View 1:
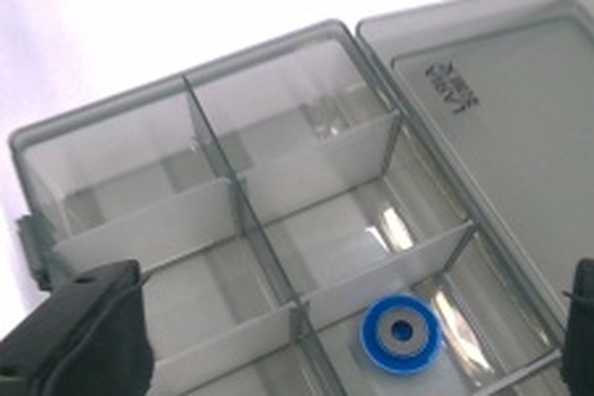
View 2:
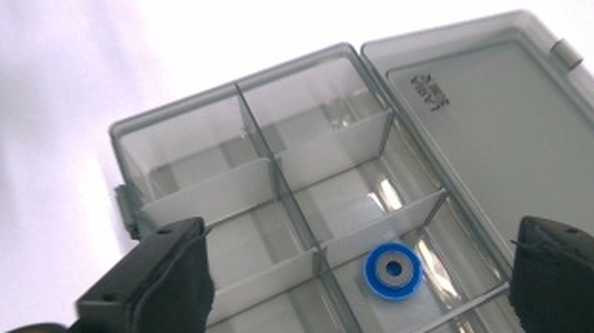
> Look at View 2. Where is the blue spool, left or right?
right
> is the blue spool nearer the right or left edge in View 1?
right
